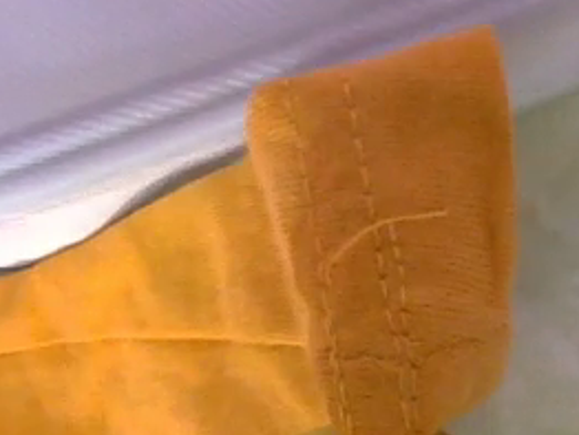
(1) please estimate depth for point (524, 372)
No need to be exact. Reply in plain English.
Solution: It's 194 mm away.
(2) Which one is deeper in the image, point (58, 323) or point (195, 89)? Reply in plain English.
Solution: It's point (58, 323).
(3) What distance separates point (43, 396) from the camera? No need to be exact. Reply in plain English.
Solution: Roughly 209 mm.
